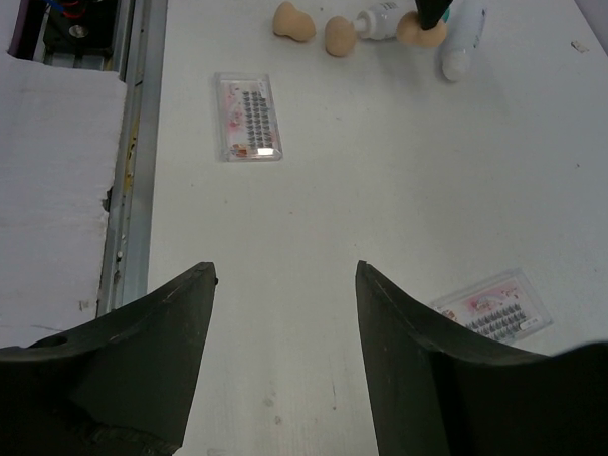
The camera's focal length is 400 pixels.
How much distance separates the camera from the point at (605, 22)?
66 centimeters.
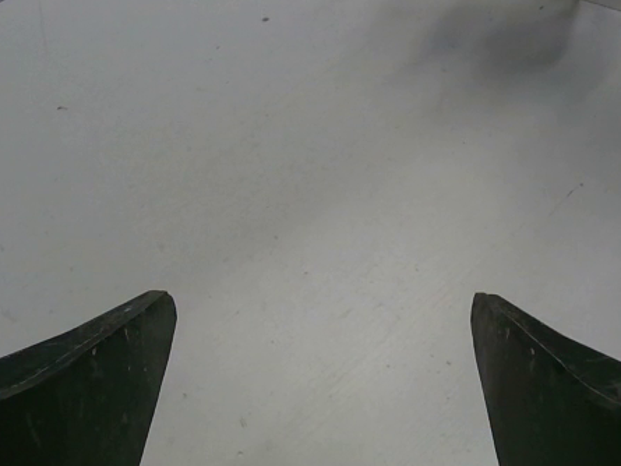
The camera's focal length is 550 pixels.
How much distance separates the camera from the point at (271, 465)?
35 centimeters.
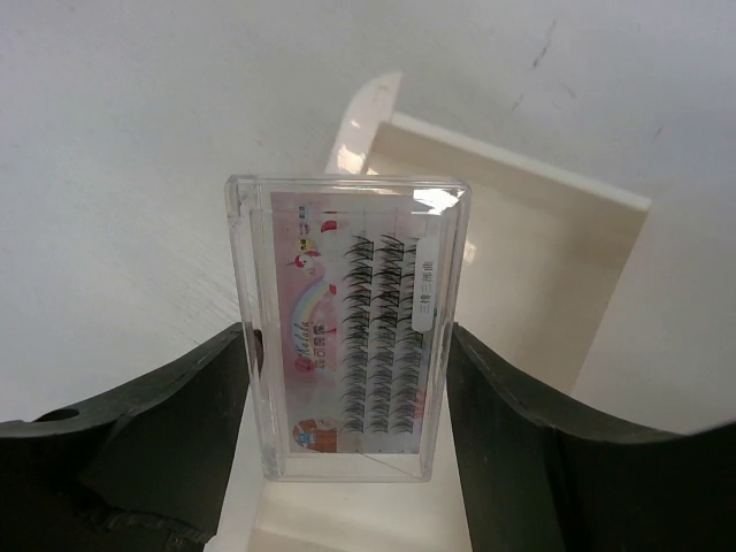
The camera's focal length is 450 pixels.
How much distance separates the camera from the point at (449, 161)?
31 centimeters.
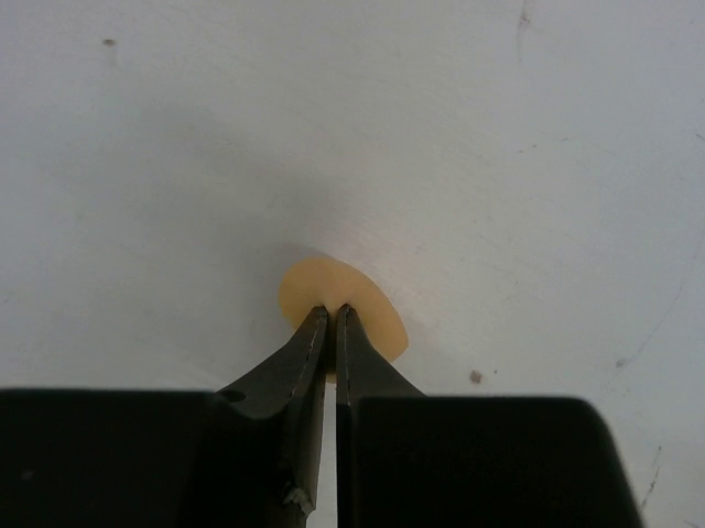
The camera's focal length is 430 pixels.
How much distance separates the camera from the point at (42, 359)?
17 centimeters.
